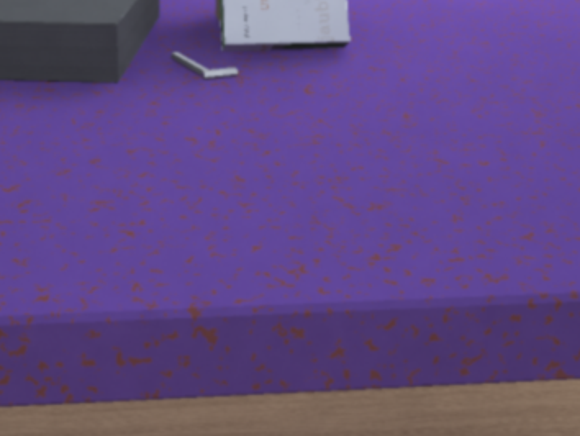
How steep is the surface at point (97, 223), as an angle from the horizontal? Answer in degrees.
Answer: About 0°.
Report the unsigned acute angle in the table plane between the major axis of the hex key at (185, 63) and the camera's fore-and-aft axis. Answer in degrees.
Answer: About 29°.
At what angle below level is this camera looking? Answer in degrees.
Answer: About 22°.
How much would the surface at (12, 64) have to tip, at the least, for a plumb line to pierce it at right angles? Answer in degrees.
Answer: About 90°.
